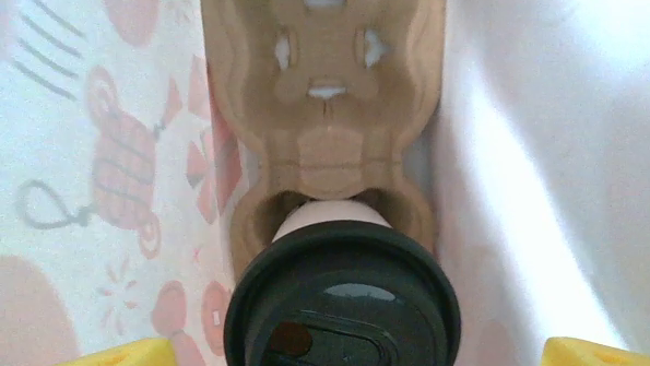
With y measured upward from the image's bottom edge, is the y of the round black plastic lid near (341, 339) greater than the y of the brown moulded-pulp cup carrier near (322, 97)?
=> No.
A scan reads the image's pixels row by row starting from the top. Which does it reach first, the round black plastic lid near (341, 339) or the brown moulded-pulp cup carrier near (322, 97)?
=> The brown moulded-pulp cup carrier.
In a depth visualization where nearer surfaces are drawn brighter, which would appear darker, the round black plastic lid near (341, 339) or the brown moulded-pulp cup carrier near (322, 97)?
=> The brown moulded-pulp cup carrier.
